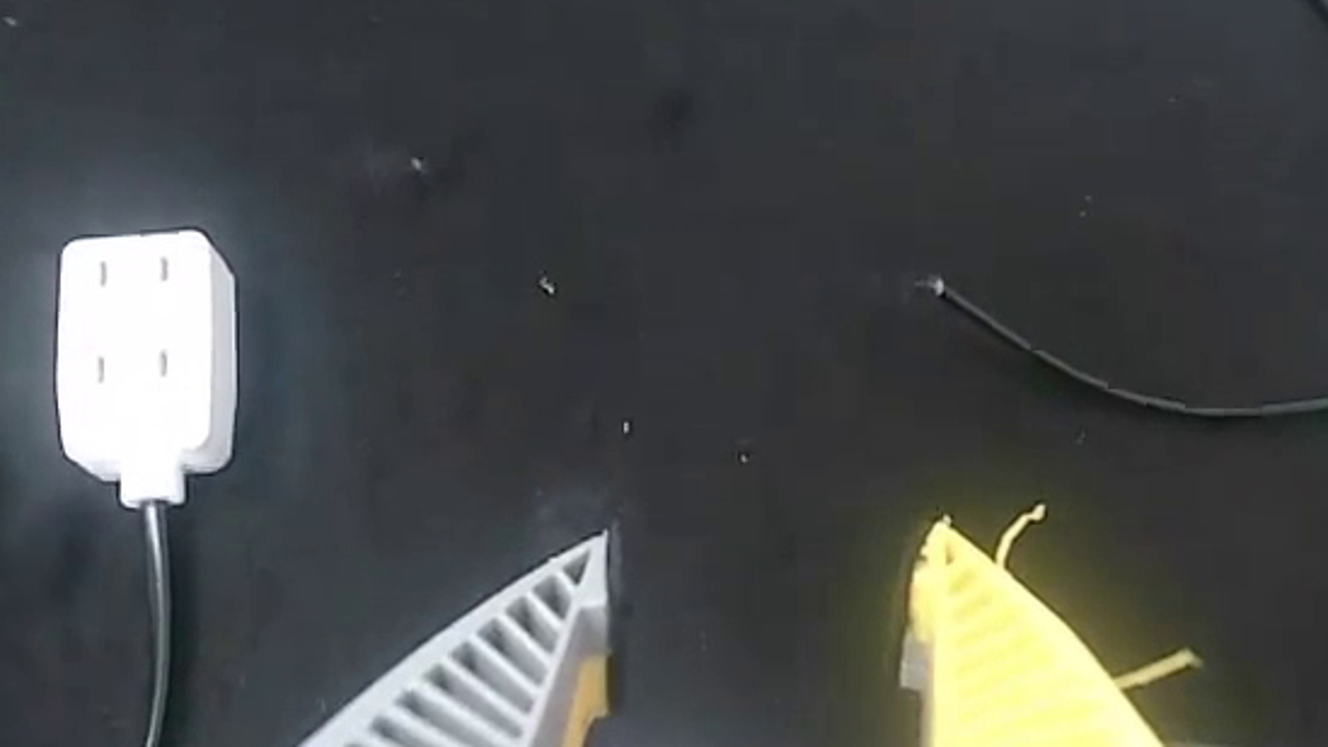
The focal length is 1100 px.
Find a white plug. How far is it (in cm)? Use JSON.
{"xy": [143, 320], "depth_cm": 23.8}
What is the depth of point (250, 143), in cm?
28.4
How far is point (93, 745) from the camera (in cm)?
21.7
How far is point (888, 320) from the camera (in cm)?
27.5
